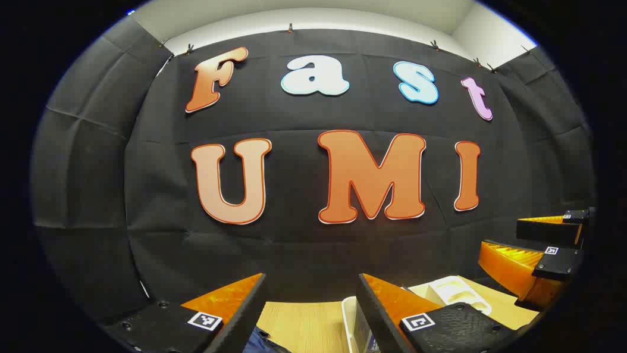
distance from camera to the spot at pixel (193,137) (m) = 0.622
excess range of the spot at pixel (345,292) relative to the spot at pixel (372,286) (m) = 0.498
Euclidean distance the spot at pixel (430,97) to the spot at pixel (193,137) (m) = 0.963
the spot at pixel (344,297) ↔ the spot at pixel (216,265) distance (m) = 0.538
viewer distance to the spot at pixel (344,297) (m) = 0.611
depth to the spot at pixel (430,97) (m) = 0.609
